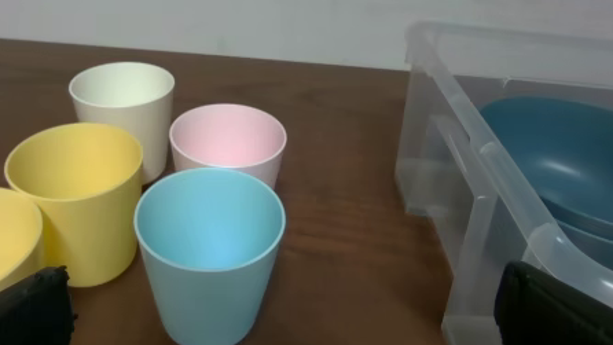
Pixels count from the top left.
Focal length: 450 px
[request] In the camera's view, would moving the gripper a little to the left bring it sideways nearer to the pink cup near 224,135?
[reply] yes
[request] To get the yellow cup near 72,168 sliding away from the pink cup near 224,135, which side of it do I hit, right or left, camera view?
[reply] right
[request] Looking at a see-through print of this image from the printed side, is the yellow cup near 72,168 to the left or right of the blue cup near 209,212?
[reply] left
